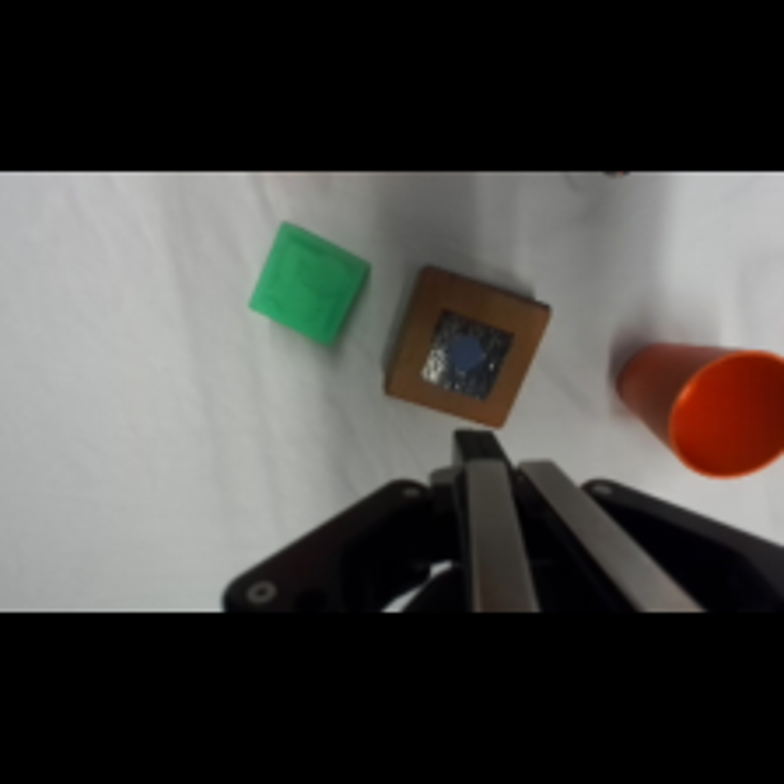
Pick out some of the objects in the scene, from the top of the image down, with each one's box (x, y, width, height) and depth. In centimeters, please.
- green block: [248, 224, 123, 122]; 25.8 cm
- brown wooden block: [385, 266, 165, 161]; 28.4 cm
- orange cup: [620, 343, 164, 137]; 30.3 cm

